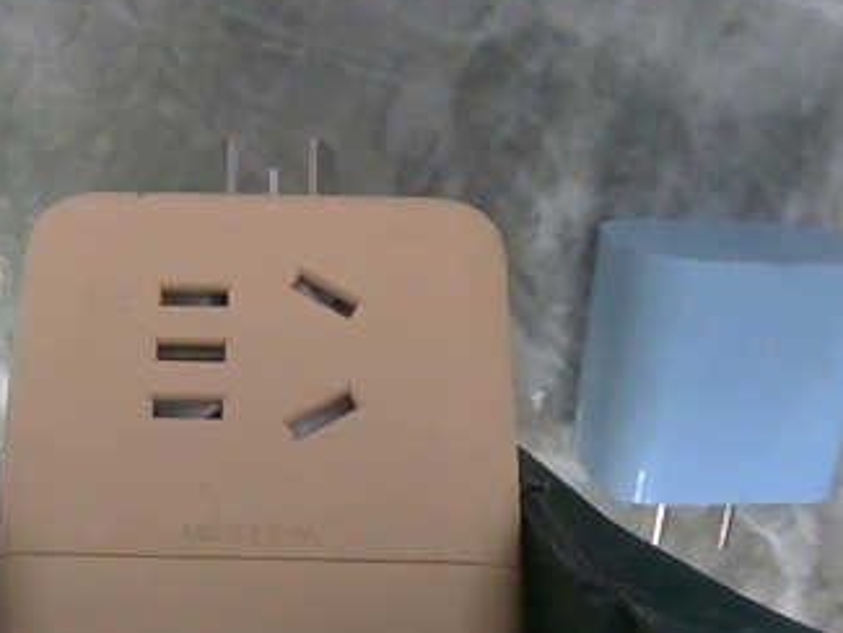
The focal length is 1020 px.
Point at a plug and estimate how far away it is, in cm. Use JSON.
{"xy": [258, 499], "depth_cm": 10.3}
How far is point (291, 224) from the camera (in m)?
0.114
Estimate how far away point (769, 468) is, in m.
0.165
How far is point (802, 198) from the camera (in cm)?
18.0
